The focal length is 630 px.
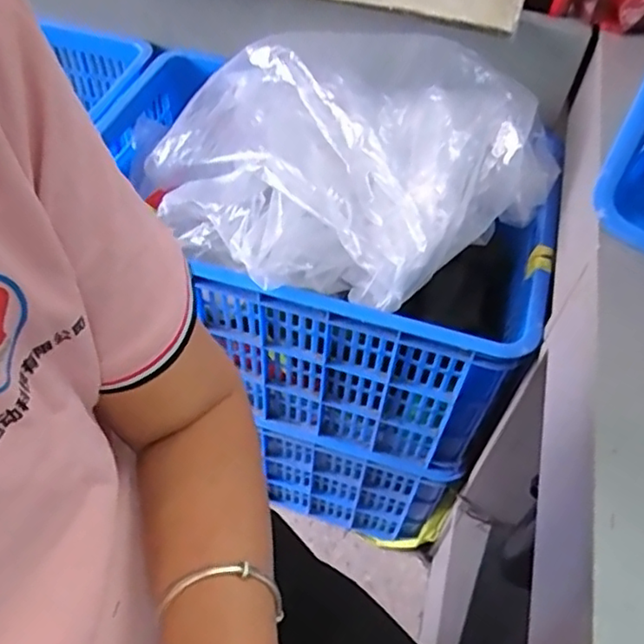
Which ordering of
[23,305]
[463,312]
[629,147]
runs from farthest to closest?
[463,312], [629,147], [23,305]

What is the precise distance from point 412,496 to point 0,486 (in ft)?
2.588

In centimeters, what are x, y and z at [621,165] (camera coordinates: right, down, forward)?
(24.6, -12.8, 51.7)

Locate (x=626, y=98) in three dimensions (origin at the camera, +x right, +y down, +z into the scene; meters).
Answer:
(0.386, -0.284, 0.801)

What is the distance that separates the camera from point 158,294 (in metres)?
0.313

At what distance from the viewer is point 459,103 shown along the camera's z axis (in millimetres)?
709

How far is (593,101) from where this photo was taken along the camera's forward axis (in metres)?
0.790

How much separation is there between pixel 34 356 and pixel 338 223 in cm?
44.4

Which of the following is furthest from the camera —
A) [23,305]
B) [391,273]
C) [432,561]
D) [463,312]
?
[432,561]

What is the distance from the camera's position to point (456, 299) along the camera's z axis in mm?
870

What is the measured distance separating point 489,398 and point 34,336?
57.6 cm

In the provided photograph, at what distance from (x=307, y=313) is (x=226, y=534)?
15.20 inches

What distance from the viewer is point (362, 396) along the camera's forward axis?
80.0 cm

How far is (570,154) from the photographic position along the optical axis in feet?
2.875

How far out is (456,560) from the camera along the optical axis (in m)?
0.895

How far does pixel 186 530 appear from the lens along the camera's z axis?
12.43 inches

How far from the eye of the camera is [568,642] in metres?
0.431

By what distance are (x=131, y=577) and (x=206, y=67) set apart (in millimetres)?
786

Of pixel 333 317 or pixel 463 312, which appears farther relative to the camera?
pixel 463 312

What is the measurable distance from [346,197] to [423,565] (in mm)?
693

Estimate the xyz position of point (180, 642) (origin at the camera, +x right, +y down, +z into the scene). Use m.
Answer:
(-0.062, 0.141, 0.277)

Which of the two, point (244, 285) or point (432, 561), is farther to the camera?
point (432, 561)

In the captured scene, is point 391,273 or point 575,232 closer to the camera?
point 391,273
